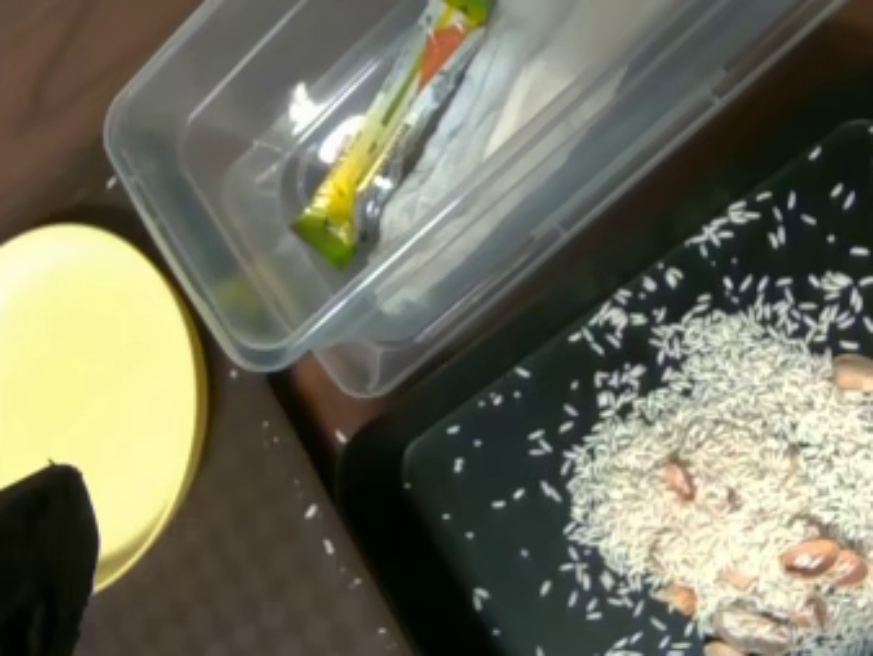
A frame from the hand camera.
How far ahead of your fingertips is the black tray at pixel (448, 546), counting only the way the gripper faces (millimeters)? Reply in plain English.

About 196 mm along the axis.

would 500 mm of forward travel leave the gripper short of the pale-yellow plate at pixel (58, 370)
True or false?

false

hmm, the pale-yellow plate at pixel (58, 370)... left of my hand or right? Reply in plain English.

I'd say left.

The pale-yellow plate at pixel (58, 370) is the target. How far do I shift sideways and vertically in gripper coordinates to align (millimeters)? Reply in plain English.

The sideways and vertical offset from the gripper's axis to the pale-yellow plate at pixel (58, 370) is 231 mm left and 174 mm down.

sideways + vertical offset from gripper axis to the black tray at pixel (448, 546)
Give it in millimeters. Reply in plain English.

Move 22 mm left and 195 mm down to align with the black tray at pixel (448, 546).

